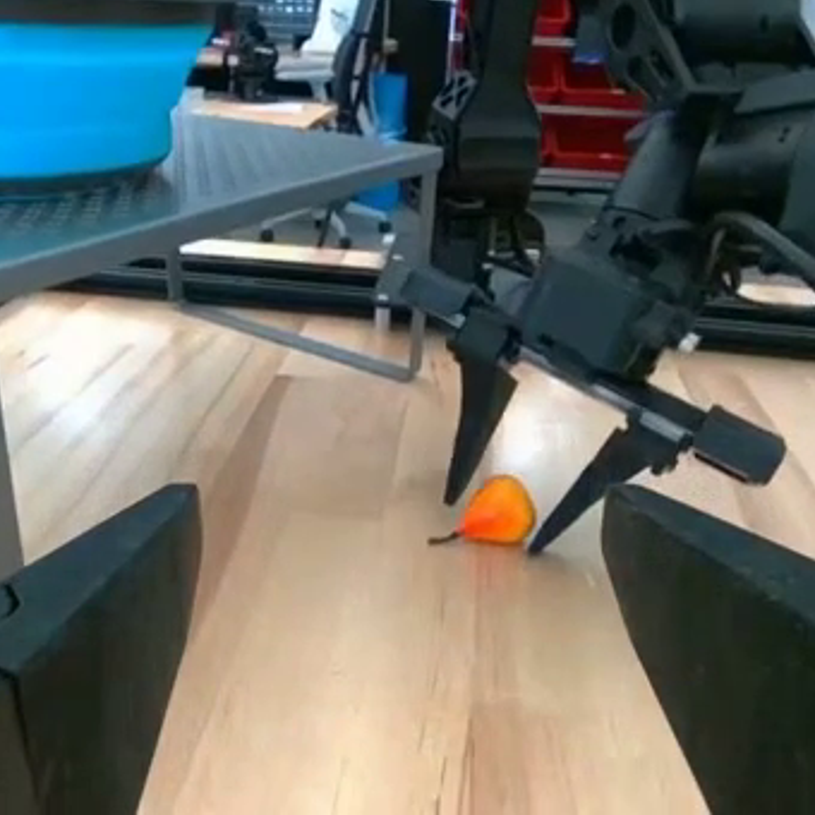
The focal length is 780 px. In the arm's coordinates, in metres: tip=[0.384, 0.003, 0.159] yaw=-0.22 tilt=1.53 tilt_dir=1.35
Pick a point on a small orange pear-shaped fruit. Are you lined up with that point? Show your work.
Small orange pear-shaped fruit: at (499, 516)
Where the gripper would land if lowered vertically: below the picture
Offset right in the picture ~ 0.073 m
Offset up in the picture ~ 0.222 m
Picture right, in the arm's axes = (cos(yaw), sin(yaw)) = (cos(-0.22), sin(-0.22)) = (0.976, -0.218)
Picture up, in the arm's axes = (-sin(yaw), cos(yaw)) = (0.218, 0.976)
Move = offset right * picture right + offset up * picture up = 0.073 * (0.976, -0.218) + 0.222 * (0.218, 0.976) = (0.120, 0.201) m
Goal = tip + move = (0.384, 0.003) + (0.120, 0.201) = (0.504, 0.204) m
Length of the move = sqrt(0.120**2 + 0.201**2) = 0.234 m
Lined up (within 0.02 m)? 0.234 >= 0.02, so no
